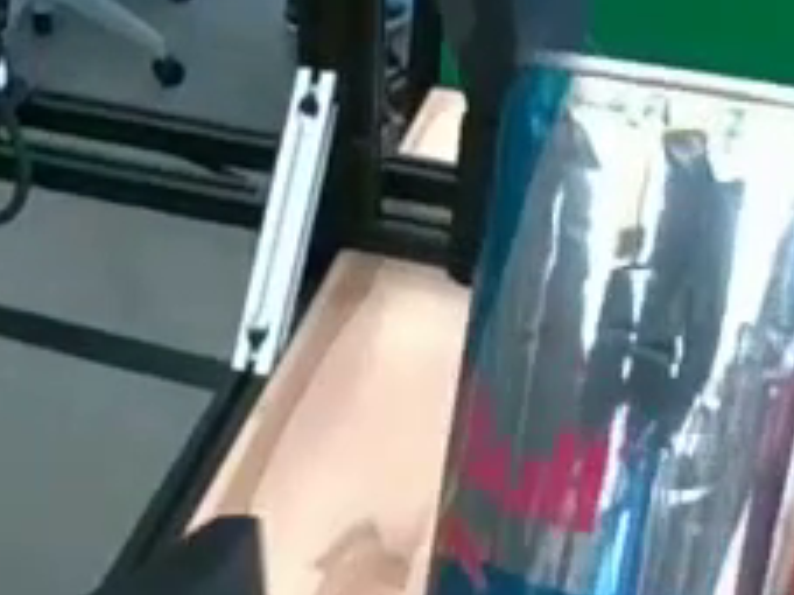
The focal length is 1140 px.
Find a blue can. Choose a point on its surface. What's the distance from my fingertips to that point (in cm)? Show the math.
Where the fingertips would meet: at (597, 574), depth ≈ 10.9 cm
Blue can: at (680, 176), depth ≈ 13.9 cm
Forward = object depth - fingertip depth = 13.9 - 10.9 = 3.0 cm
Right of the fingertips ≈ 1.3 cm
Down from the fingertips ≈ -4.4 cm
Straight-line distance = √(forward² + right² + down²) = √(3.0² + 1.3² + (-4.4)²) = 5.5 cm
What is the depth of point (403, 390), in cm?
55.5
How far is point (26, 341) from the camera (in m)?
1.704
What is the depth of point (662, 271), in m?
0.142
